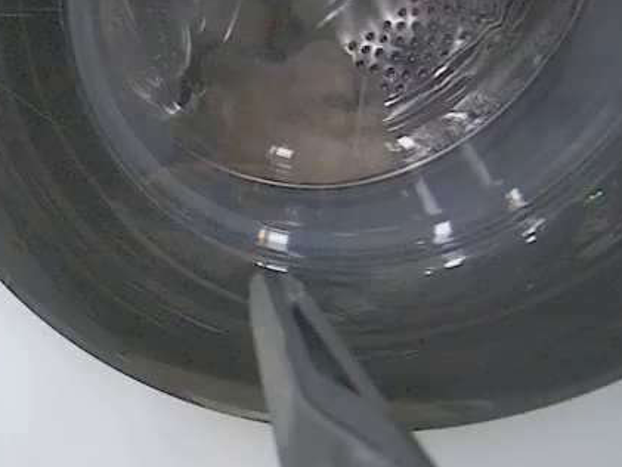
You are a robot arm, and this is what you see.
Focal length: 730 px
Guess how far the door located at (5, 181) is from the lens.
0.382 meters.
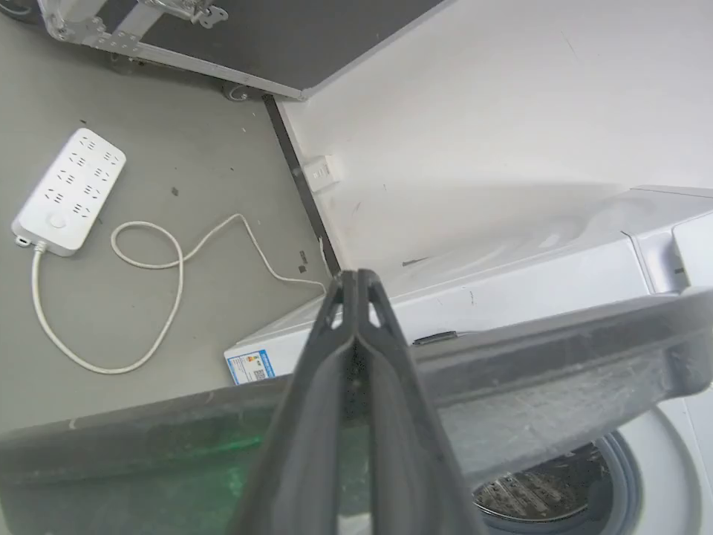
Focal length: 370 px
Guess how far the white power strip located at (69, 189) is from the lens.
0.610 meters.
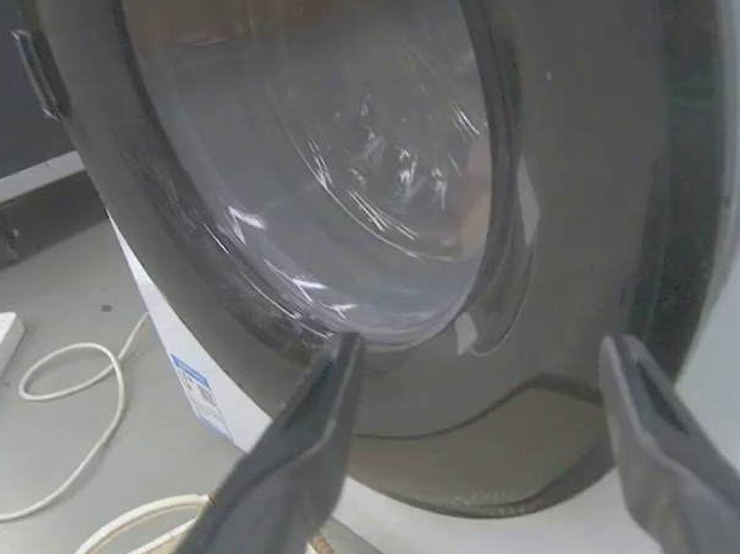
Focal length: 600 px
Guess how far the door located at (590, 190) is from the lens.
0.169 meters.
